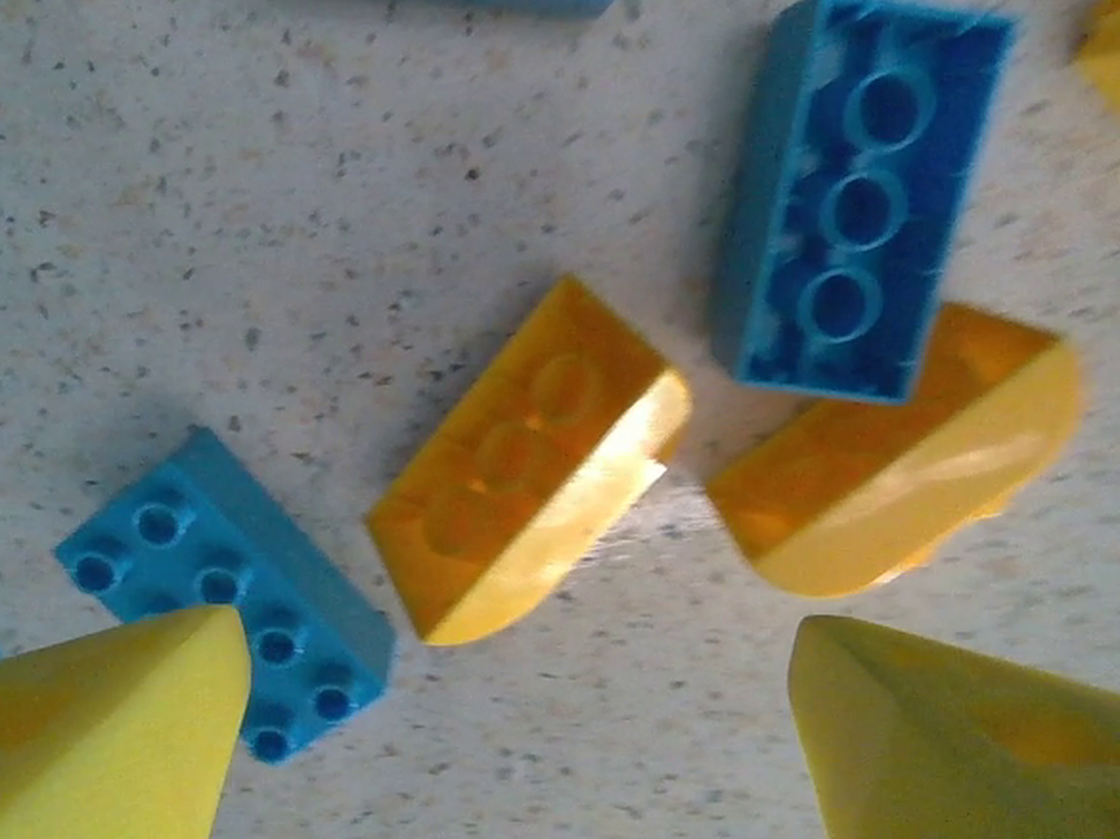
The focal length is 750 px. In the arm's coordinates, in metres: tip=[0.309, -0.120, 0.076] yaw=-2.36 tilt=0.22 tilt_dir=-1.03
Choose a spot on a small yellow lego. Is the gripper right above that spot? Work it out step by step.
Small yellow lego: pixel (556, 441)
Where the gripper would land: (508, 536)
Gap right in the image ≈ 0.008 m
Gap up in the image ≈ 0.014 m
Image right, in the arm's axes = (cos(yaw), sin(yaw)) = (cos(-2.36), sin(-2.36)) = (-0.710, -0.704)
Image up, in the arm's axes = (-sin(yaw), cos(yaw)) = (0.704, -0.710)
Move = gap right × image right + gap up × image up = 0.008 × (-0.710, -0.704) + 0.014 × (0.704, -0.710) = (0.004, -0.016) m
Target = tip + move = (0.309, -0.120) + (0.004, -0.016) = (0.313, -0.136) m
Distance to move = √(0.004² + (-0.016)²) = 0.016 m
Lined up (within 0.02 m)? 0.016 < 0.02, so yes
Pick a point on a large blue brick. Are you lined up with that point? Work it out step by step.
Large blue brick: pixel (194, 533)
Where the gripper would land: (508, 536)
Gap right in the image ≈ -0.058 m
Gap up in the image ≈ -0.006 m
Image right, in the arm's axes = (cos(yaw), sin(yaw)) = (cos(-2.36), sin(-2.36)) = (-0.710, -0.704)
Image up, in the arm's axes = (-sin(yaw), cos(yaw)) = (0.704, -0.710)
Move = gap right × image right + gap up × image up = -0.058 × (-0.710, -0.704) + (-0.006) × (0.704, -0.710) = (0.037, 0.045) m
Target = tip + move = (0.309, -0.120) + (0.037, 0.045) = (0.346, -0.075) m
Distance to move = √(0.037² + 0.045²) = 0.058 m
Lined up (within 0.02 m)? 0.058 ≥ 0.02, so no
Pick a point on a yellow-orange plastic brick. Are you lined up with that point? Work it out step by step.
Yellow-orange plastic brick: pixel (845, 502)
Where the gripper would land: (508, 536)
Gap right in the image ≈ 0.057 m
Gap up in the image ≈ 0.004 m
Image right, in the arm's axes = (cos(yaw), sin(yaw)) = (cos(-2.36), sin(-2.36)) = (-0.710, -0.704)
Image up, in the arm's axes = (-sin(yaw), cos(yaw)) = (0.704, -0.710)
Move = gap right × image right + gap up × image up = 0.057 × (-0.710, -0.704) + 0.004 × (0.704, -0.710) = (-0.038, -0.043) m
Target = tip + move = (0.309, -0.120) + (-0.038, -0.043) = (0.271, -0.163) m
Distance to move = √((-0.038)² + (-0.043)²) = 0.057 m
Lined up (within 0.02 m)? 0.057 ≥ 0.02, so no
